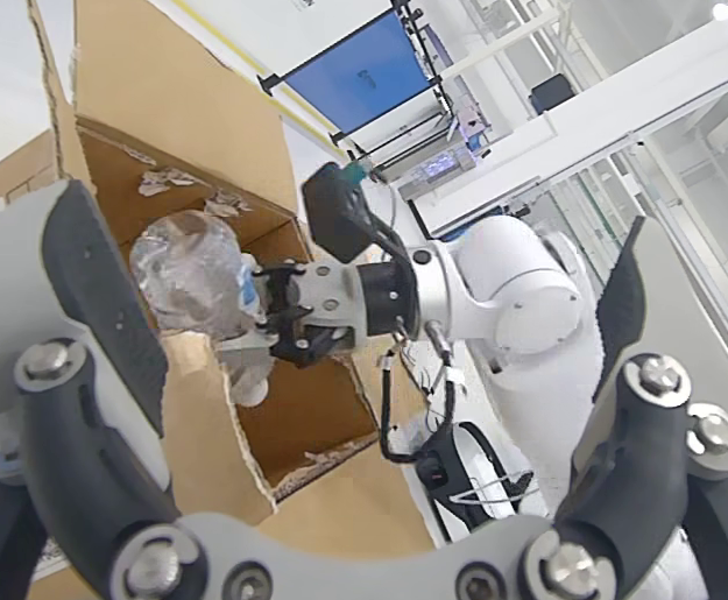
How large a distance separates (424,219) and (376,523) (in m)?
5.955

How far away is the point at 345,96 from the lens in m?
4.119

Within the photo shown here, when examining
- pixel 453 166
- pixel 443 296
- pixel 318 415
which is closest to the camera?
pixel 443 296

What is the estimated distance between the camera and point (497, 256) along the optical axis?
431mm

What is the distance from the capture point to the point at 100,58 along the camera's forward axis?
1.065 ft

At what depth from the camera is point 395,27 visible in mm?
3503

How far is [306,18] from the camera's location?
3.093m

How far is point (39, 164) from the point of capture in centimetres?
29.2

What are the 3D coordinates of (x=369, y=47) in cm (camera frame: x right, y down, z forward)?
(4.6, -172.4, 360.1)

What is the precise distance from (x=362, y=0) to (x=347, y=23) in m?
0.208

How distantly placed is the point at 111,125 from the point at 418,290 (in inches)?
9.30

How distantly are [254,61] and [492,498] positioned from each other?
9.207ft

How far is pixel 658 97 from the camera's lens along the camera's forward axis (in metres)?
5.242

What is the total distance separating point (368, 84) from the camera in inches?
160.58

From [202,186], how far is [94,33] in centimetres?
14.1

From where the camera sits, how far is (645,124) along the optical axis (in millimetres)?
5340

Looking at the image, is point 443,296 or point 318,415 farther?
point 318,415

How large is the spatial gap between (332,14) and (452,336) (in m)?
3.234

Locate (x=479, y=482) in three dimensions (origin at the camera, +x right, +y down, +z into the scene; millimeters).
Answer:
(561, 878, 2877)

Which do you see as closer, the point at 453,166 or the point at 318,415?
the point at 318,415

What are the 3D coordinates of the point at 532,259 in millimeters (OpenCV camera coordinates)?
(129, -31, 424)

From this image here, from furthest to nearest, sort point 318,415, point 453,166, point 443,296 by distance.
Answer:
point 453,166, point 318,415, point 443,296
